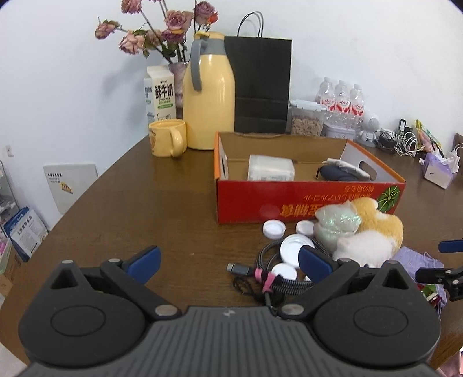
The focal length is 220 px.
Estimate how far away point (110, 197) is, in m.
0.358
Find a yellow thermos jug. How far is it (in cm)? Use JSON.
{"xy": [209, 79], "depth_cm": 46.6}
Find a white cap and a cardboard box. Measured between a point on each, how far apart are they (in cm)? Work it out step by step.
White cap: pixel (274, 229), depth ≈ 28.4 cm
Cardboard box: pixel (243, 200), depth ≈ 28.2 cm
Offset in the image plane ≈ 5.7 cm
Depth offset = 28.4 - 28.2 = 0.2 cm
Distance = √(offset in the image plane² + depth offset²) = √(5.7² + 0.2²) = 5.7 cm
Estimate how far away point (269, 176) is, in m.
0.373
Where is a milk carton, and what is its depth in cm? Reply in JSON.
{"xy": [159, 92], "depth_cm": 55.0}
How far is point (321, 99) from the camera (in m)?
0.668
